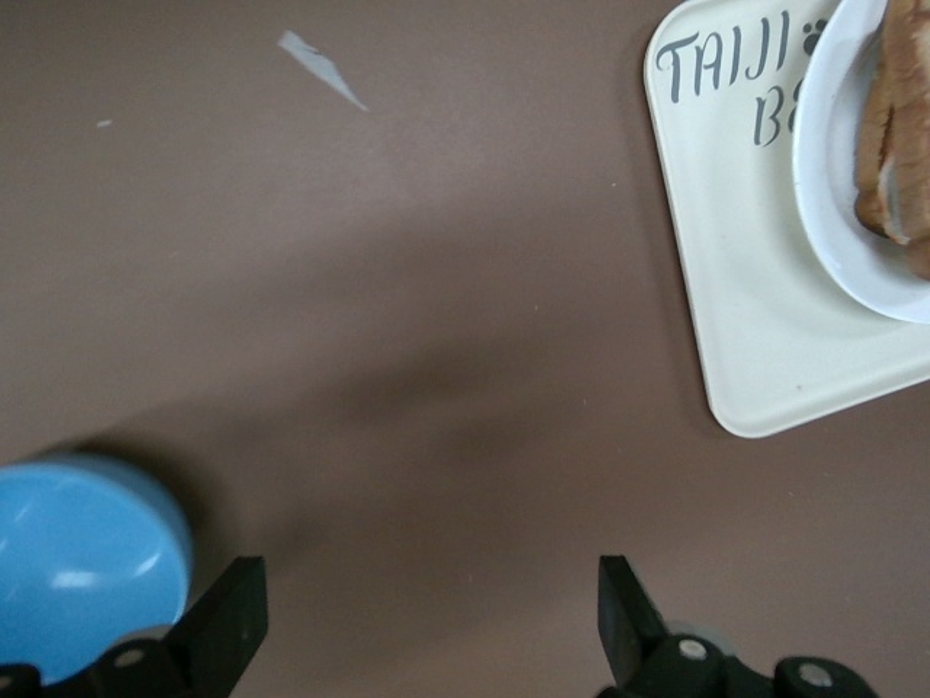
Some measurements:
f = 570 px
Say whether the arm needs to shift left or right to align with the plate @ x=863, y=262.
Right.

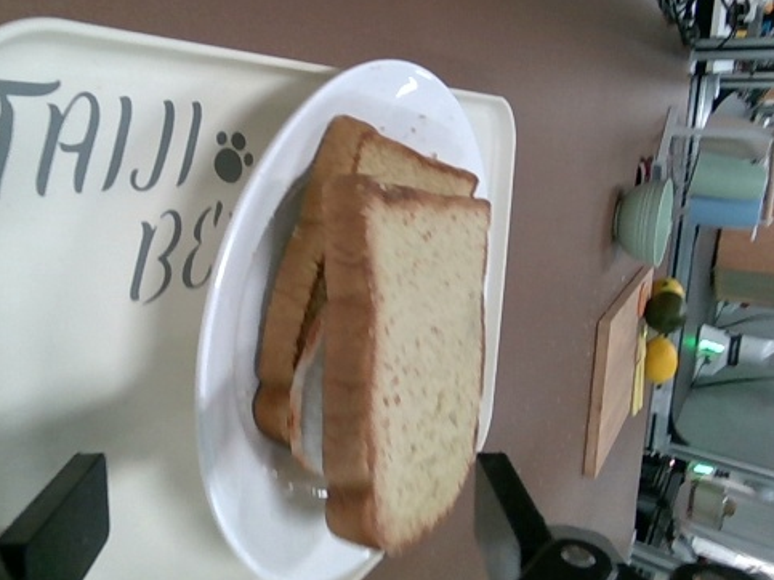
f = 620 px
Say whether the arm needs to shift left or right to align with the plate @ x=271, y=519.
Left.

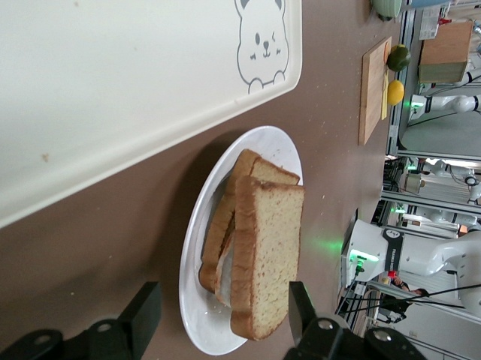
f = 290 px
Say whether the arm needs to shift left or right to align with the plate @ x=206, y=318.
Left.

